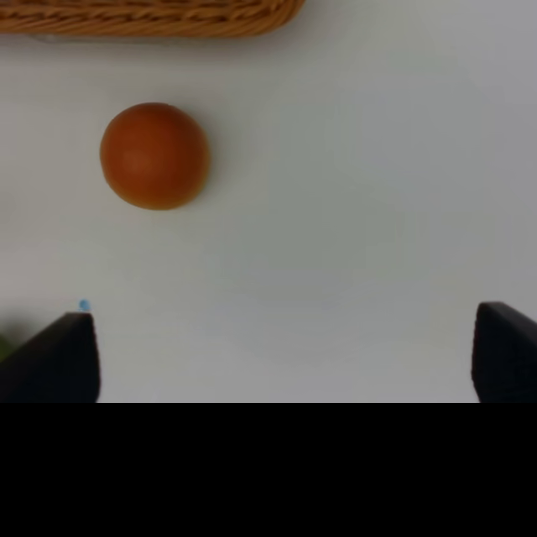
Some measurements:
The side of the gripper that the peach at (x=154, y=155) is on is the left.
